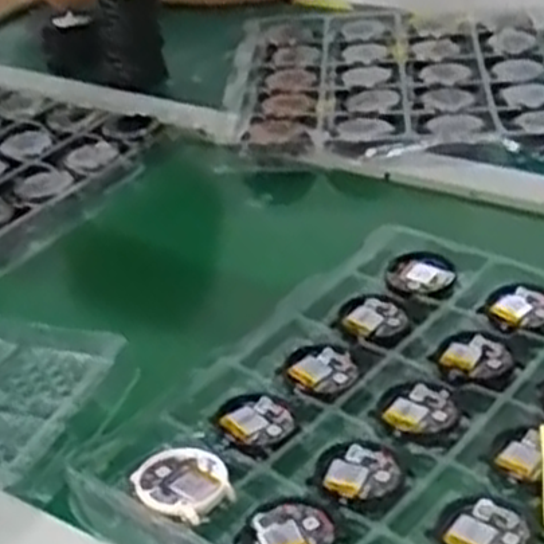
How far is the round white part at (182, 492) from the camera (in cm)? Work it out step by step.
Endpoints: (132, 486), (233, 486)
Physical size ≈ 5.0 cm
Size in the image = 233 − 132 = 101 px
Focal length ≈ 1060 px
Distance from the camera = focal length × physical size ÷ size in the image = 1060 × 5.0 ÷ 101 = 52.5 cm
